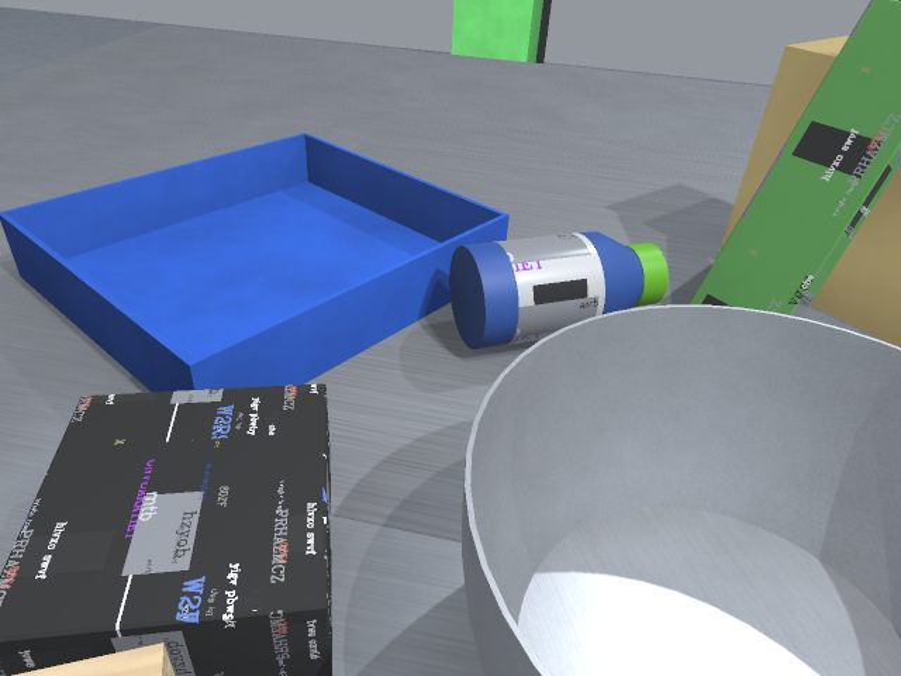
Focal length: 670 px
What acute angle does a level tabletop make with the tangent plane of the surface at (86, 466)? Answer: 0°.
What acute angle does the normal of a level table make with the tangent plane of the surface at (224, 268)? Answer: 90°.
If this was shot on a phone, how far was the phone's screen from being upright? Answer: 35°.
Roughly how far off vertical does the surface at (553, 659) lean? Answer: 90°.
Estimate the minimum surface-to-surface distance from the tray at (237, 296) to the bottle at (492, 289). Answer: 0.2in.
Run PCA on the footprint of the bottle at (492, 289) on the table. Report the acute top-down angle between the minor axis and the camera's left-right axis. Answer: 69°.
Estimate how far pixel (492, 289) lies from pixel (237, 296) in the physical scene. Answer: 5.1in.
